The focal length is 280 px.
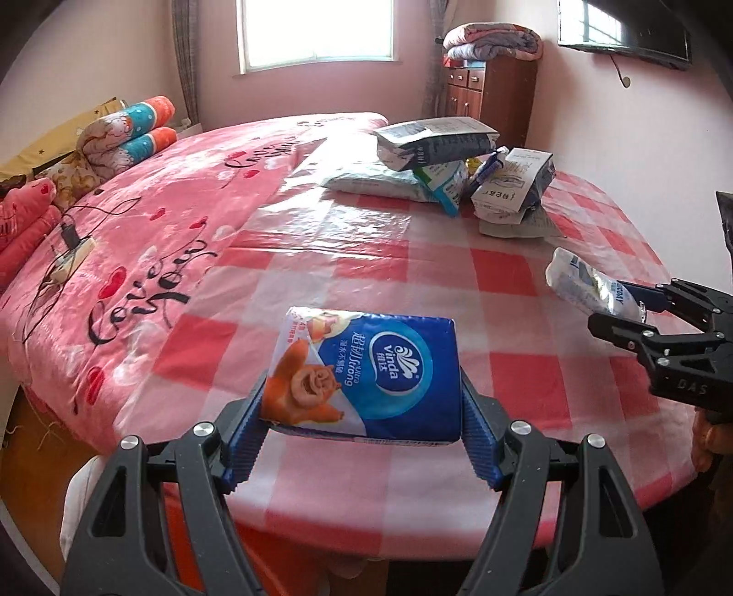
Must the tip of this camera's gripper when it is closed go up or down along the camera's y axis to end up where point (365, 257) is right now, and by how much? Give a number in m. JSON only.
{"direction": "up", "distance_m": 0.069}

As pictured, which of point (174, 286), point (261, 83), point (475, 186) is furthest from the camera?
point (261, 83)

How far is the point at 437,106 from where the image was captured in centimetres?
195.8

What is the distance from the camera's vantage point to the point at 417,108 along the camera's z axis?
207.3 cm

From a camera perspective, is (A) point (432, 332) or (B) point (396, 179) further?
(B) point (396, 179)

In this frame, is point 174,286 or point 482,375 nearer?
point 482,375

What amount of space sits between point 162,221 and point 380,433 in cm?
69.2

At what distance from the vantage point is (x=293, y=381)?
0.318 feet

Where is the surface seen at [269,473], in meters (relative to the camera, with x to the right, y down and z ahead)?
(-0.047, 0.089, 0.119)

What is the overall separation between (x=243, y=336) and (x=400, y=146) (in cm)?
21.0

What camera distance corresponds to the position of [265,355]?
16.8 cm

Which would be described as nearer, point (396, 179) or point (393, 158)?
point (393, 158)

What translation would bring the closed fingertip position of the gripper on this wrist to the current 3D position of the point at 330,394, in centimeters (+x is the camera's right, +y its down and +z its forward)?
(-1.1, -0.1, -3.6)

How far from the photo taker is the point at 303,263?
227mm

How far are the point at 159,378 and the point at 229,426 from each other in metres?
0.123

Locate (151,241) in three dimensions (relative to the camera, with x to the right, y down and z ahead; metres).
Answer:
(-0.449, -0.123, 0.468)

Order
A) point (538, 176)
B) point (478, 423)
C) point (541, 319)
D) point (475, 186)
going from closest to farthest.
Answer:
point (478, 423) → point (541, 319) → point (538, 176) → point (475, 186)

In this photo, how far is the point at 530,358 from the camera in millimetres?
162

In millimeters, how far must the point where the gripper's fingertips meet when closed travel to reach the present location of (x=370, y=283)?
93

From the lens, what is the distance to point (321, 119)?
1222 mm

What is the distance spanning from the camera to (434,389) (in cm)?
9.5

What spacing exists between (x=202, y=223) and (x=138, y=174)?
92.6cm

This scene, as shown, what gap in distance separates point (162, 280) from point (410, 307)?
1.298 feet

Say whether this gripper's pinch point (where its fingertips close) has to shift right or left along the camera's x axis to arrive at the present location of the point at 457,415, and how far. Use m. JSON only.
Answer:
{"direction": "right", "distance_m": 0.034}

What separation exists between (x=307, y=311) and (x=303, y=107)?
107.13 inches

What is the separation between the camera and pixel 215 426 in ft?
0.237

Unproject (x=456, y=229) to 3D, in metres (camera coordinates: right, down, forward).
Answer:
(0.093, -0.068, 0.261)
